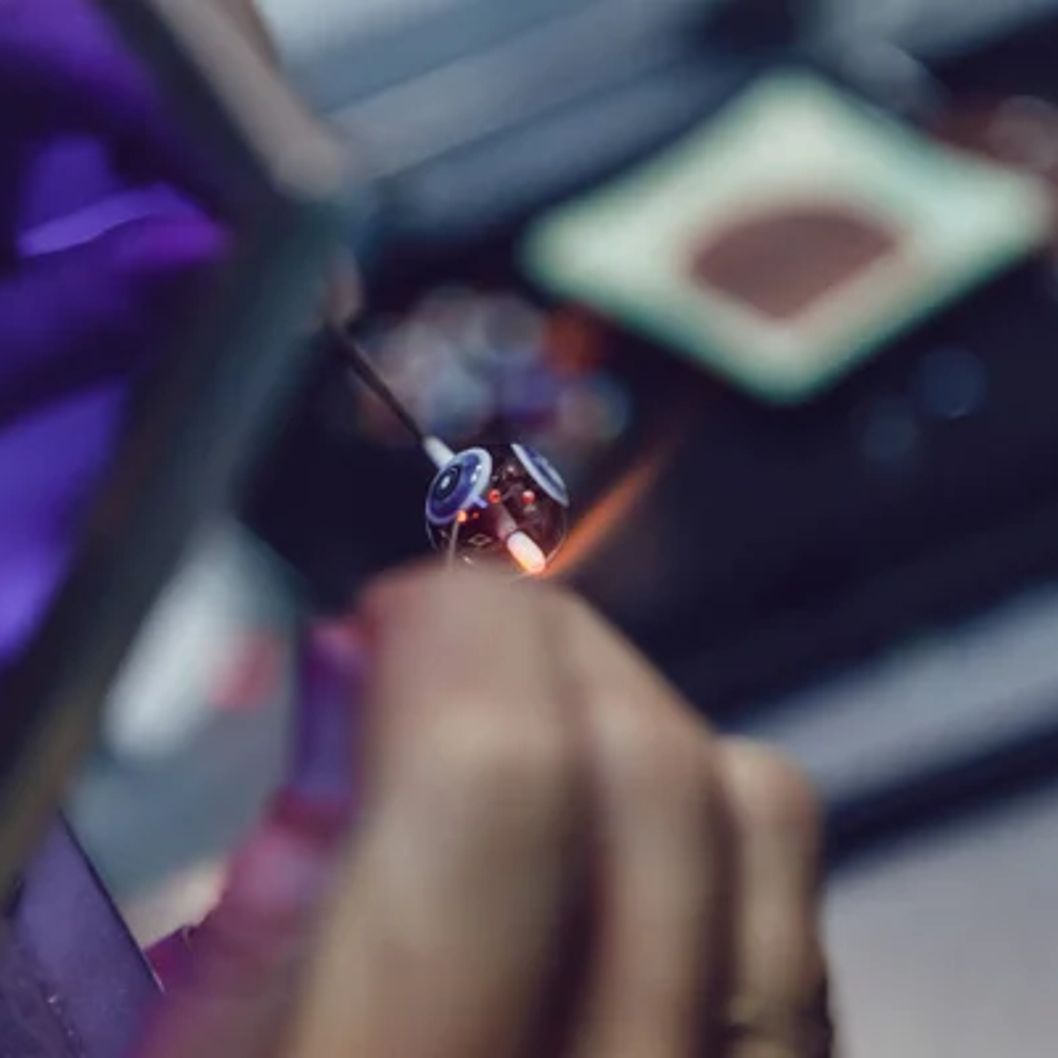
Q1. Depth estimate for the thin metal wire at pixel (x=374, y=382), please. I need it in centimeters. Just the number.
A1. 47.5

